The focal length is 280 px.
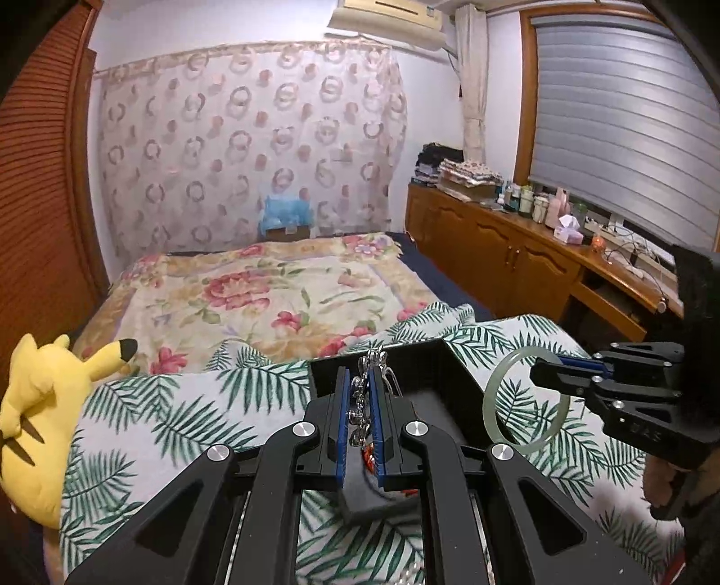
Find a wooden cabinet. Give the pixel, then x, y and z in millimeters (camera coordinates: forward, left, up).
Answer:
(517, 256), at (1256, -816, 259)

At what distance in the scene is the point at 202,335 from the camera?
2.353 feet

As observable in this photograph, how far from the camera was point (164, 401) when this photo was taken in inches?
8.71

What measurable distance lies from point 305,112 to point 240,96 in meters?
0.48

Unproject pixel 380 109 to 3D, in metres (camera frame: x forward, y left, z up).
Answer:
(1.655, -0.151, 1.444)

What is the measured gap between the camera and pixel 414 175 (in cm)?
204.4

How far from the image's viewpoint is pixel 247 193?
5.575 feet

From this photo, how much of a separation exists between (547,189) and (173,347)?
6.965 feet

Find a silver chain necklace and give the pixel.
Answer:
[369,366]

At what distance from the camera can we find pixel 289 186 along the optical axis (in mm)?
1792

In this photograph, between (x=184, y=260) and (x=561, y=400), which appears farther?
(x=184, y=260)

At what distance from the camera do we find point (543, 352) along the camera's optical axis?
0.16 meters

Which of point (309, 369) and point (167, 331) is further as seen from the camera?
point (167, 331)

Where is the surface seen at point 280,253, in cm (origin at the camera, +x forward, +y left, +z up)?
(123.4, 37.0, 24.8)

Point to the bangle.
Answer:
(499, 409)

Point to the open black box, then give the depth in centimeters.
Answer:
(431, 355), 25.2 centimeters

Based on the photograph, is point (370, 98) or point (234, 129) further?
point (370, 98)

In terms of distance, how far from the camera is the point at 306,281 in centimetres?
104.0

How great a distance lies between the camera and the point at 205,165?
4.822 feet

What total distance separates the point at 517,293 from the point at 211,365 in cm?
139.8

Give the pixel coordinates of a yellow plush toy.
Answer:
(35, 423)

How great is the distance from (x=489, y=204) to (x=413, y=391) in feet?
5.28
